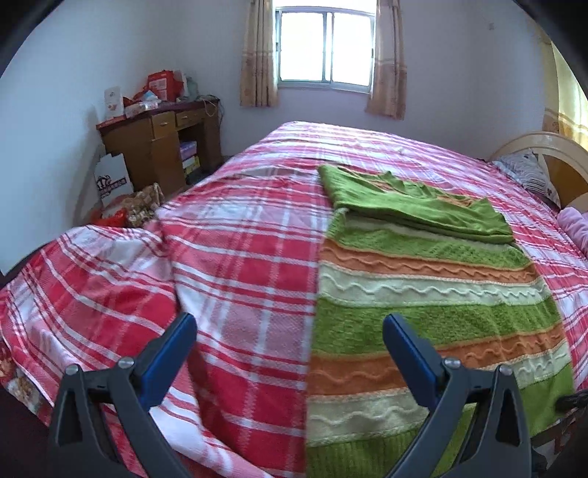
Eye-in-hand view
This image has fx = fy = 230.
Which one is less deep in the scene, the wooden desk at 162,147 or the red plaid bed at 239,257? Tell me briefly.
The red plaid bed is in front.
Guess how far the spot at pixel 262,111 is from the lens. (Unit: metres) No need to be exact. Tell me briefly.
The spot at pixel 262,111 sits about 2.0 m away.
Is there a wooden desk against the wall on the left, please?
Yes, there is.
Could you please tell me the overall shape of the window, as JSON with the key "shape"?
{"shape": "rectangular"}
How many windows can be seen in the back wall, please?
There is one window in the back wall.
